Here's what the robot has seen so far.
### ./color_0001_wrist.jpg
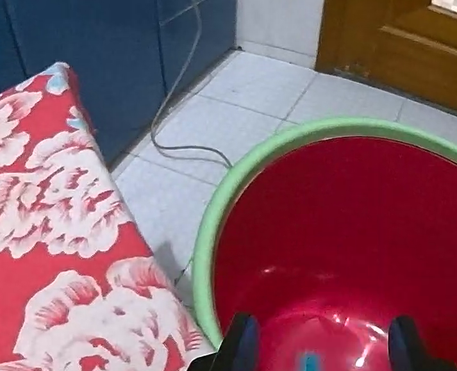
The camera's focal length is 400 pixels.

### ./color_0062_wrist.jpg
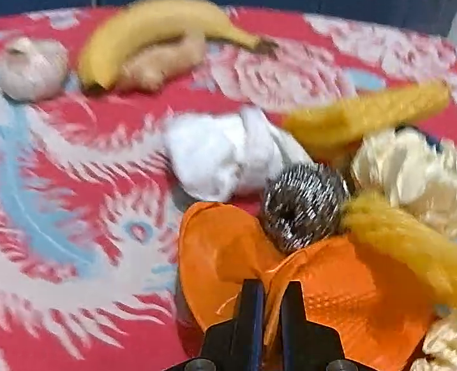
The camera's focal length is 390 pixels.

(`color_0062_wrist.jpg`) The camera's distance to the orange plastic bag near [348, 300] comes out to 5.1 in.
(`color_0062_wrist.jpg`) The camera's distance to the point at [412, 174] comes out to 6.5 in.
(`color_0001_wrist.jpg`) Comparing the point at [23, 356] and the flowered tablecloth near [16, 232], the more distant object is the flowered tablecloth near [16, 232].
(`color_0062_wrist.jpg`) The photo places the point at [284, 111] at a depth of 10.9 in.
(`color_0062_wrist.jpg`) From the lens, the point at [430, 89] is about 7.7 in away.
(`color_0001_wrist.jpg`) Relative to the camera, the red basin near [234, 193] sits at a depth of 9.3 in.
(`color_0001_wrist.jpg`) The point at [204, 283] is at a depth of 7.9 in.
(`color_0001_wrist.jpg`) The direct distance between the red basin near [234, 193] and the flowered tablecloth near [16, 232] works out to 5.4 in.
